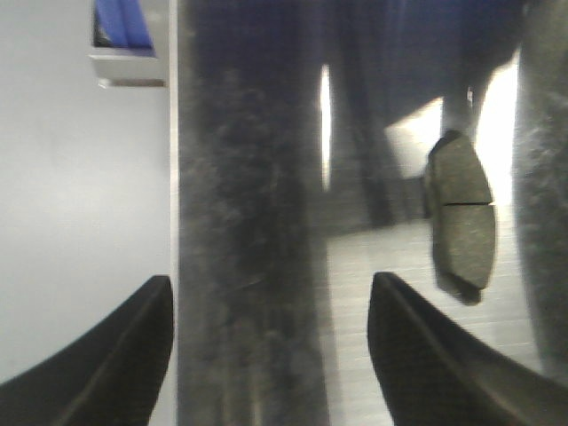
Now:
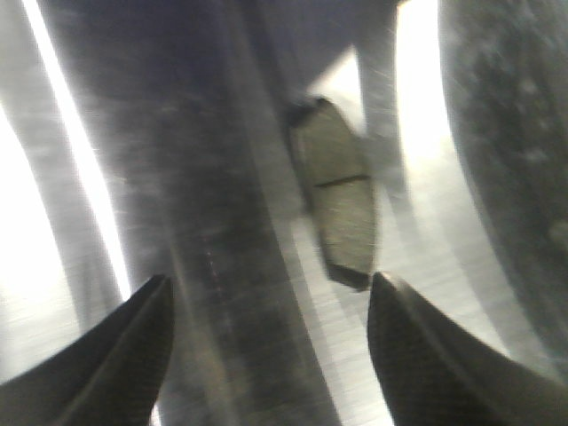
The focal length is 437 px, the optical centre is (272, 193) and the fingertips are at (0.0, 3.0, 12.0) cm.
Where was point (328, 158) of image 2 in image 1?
[459, 183]
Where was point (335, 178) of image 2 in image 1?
[463, 201]
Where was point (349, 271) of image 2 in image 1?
[464, 283]
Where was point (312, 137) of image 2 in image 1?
[447, 163]
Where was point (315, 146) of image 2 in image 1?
[449, 171]
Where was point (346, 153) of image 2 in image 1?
[475, 182]
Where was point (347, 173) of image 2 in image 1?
[475, 199]
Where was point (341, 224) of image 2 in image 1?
[463, 240]
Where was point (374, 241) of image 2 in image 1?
[492, 262]
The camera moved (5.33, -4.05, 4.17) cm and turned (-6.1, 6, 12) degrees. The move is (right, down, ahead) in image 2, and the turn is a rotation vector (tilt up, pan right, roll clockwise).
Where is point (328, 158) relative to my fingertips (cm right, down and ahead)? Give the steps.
Match in image 1: (459, 183)
Lens distortion: small
With the camera's turn undone = (459, 183) rotated by (6.1, -6, -12) degrees = (399, 105)
Shift in x = 399 - 328 = 71 px
Pixels from centre = 399 - 272 = 127 px
Depth = (focal length * move right - pixels from centre * move ahead) / shift = (437 * 5.33 - 127 * 4.17) / 71 = (2329.21 - 529.59) / 71 = 1799.62 / 71 = 25.3 cm
Right of the camera = (x - centre x) * depth / focal length = (328 - 272) * 25.3 / 437 = 3.2 cm
Down from the camera = (y - centre y) * depth / focal length = (158 - 193) * 25.3 / 437 = -2.0 cm
Offset = (right, down, depth) - fingertips = (3.2, -2.0, 25.3) - (0.0, 3.0, 12.0) = (3.2, -5.0, 13.3) cm
Between the fingers? no
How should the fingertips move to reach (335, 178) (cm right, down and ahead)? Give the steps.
Match in image 1: (463, 201)
Lens distortion: small
With the camera's turn undone = (463, 201) rotated by (6.1, -6, -12) degrees = (405, 121)
Shift in x = 405 - 335 = 70 px
Pixels from centre = 405 - 272 = 133 px
Depth = (focal length * move right - pixels from centre * move ahead) / shift = (437 * 5.33 - 133 * 4.17) / 70 = (2329.21 - 554.61) / 70 = 1774.6 / 70 = 25.4 cm
Right of the camera = (x - centre x) * depth / focal length = (335 - 272) * 25.4 / 437 = 3.7 cm
Down from the camera = (y - centre y) * depth / focal length = (178 - 193) * 25.4 / 437 = -0.9 cm
Offset = (right, down, depth) - fingertips = (3.7, -0.9, 25.4) - (0.0, 3.0, 12.0) = (3.7, -3.9, 13.4) cm
Between the fingers? no
